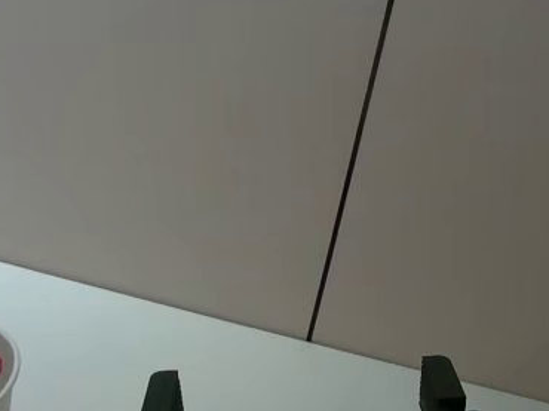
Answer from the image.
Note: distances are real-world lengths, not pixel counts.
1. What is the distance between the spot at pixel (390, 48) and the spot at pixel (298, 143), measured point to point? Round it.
0.10 m
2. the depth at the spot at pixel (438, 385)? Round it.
0.15 m
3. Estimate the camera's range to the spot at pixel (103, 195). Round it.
0.50 m
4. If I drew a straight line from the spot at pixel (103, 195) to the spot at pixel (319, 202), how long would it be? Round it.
0.19 m
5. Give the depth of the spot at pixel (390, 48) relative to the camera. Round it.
0.41 m
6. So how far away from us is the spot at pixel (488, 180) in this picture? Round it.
0.44 m
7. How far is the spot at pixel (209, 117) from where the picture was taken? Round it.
0.46 m
